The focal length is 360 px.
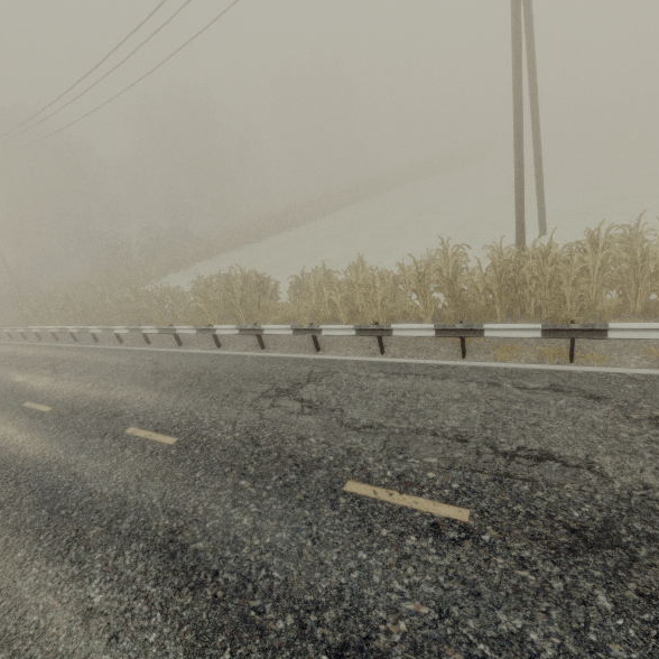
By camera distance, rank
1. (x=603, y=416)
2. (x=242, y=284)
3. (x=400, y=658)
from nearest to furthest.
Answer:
(x=400, y=658)
(x=603, y=416)
(x=242, y=284)

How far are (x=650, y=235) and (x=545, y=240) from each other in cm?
328

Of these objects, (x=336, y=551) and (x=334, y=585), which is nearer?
(x=334, y=585)

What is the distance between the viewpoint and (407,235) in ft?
74.2

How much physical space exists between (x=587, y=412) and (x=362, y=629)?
4.45m

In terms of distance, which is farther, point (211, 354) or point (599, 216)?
point (599, 216)

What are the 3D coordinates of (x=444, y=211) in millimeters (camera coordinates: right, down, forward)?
(8196, -8398, 25684)

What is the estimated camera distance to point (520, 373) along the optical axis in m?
6.76

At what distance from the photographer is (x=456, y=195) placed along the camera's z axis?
96.9 feet

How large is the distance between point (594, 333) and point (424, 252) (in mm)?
12956

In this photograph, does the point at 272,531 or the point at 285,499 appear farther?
the point at 285,499

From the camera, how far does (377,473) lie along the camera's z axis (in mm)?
5401

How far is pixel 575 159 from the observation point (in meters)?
30.4

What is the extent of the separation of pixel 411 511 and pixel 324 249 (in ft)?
73.6

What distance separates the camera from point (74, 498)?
266 inches

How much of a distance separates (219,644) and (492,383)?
5667 mm

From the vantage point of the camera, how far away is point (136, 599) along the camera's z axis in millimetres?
4663

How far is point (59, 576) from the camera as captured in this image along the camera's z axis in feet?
17.4

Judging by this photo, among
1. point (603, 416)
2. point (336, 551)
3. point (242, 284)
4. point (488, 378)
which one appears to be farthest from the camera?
point (242, 284)

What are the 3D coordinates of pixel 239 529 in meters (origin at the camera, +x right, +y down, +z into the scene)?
(-1.31, 2.91, 5.16)
